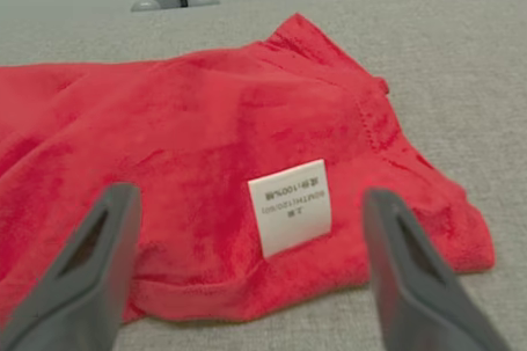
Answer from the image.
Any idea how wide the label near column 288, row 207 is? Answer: 26 millimeters.
